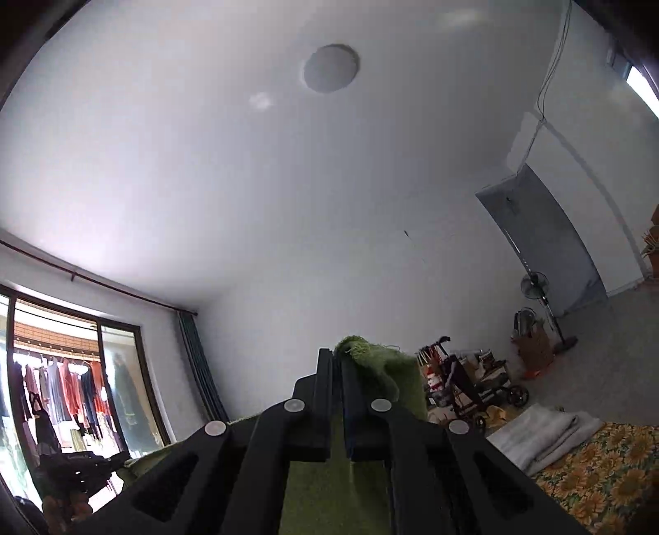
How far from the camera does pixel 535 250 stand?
2.645 metres

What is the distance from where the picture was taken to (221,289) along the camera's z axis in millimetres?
3011

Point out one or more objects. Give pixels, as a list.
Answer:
- sunflower bedspread [610, 473]

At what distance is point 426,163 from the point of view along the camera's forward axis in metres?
2.430

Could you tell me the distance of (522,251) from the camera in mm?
2699

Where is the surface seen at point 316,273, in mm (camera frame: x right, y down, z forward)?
(-183, -161, 3042)

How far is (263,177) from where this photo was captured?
5.986ft

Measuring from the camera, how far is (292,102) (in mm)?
1320

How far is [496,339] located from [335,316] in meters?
1.915

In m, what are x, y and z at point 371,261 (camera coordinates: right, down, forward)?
(0.479, -0.300, 2.957)

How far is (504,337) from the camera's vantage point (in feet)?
7.684

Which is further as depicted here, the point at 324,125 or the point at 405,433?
the point at 324,125

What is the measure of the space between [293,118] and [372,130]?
2.346 ft

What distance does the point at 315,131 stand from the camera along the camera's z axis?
1.622m

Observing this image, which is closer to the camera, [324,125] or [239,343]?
[324,125]

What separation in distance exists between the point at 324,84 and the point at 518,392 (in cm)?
284.5

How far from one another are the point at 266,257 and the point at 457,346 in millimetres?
2409

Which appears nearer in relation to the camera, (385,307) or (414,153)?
(414,153)
